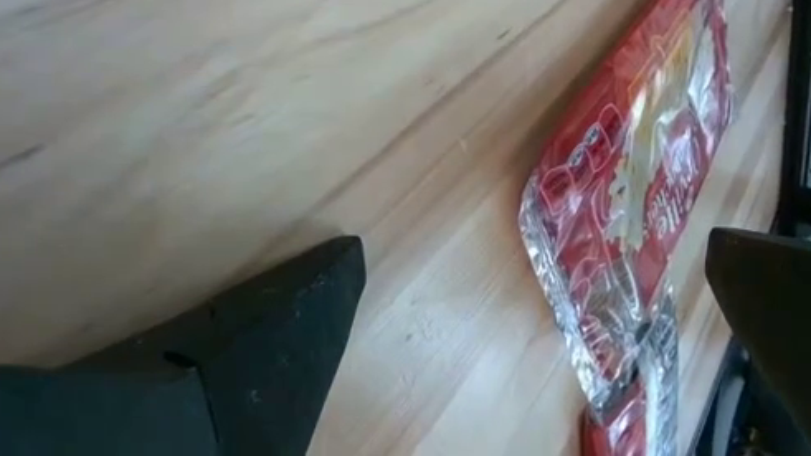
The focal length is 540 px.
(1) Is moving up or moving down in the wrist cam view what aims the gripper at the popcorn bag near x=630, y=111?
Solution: Up.
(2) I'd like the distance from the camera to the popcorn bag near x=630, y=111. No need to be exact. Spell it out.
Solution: One hundred seventy-six millimetres.
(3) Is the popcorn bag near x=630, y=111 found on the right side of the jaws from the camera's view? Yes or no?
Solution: Yes.
